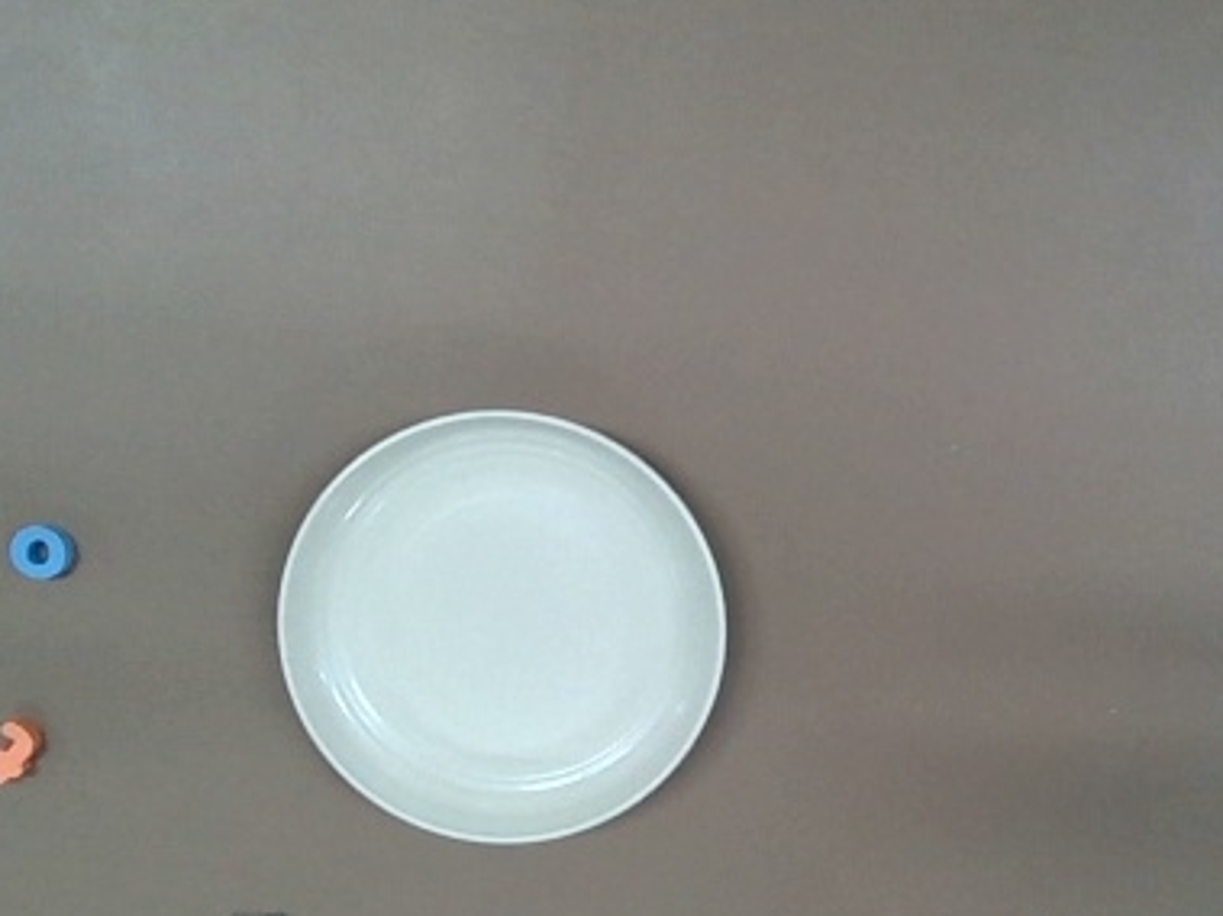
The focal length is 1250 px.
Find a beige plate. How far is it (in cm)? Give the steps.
Pixel: (505, 627)
Edges: (279, 627), (727, 627)
Apparent size = 727 - 279 = 448 px
Actual size ≈ 20.0 cm
Distance = focal length × actual size / apparent size = 1250 × 20.0 / 448 = 55.8 cm
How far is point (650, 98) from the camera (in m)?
0.545
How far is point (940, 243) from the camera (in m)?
0.556
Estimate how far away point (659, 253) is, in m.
0.555
